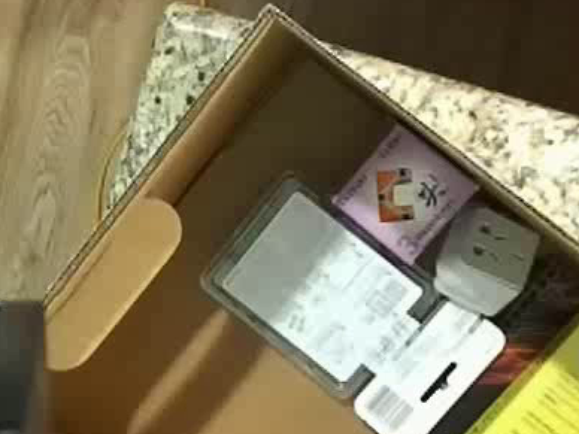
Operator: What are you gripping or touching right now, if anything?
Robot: Nothing that can be seen.
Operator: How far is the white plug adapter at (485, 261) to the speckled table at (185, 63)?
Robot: ~8.9 in.
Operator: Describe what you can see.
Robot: An open cardboard box on a speckled stone-like surface holds a clear plastic package with a white label, a pink packet, a white plug adapter and something yellow.
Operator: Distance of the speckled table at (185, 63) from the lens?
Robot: ~27.9 in.
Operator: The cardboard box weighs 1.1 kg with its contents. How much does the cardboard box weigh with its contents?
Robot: It weighs 1.1 kg with its contents.
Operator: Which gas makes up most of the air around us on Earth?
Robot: Nitrogen makes up most of Earth's air.
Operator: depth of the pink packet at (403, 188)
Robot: ~25.9 in.
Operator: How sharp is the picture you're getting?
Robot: Rather blurry and low in detail.
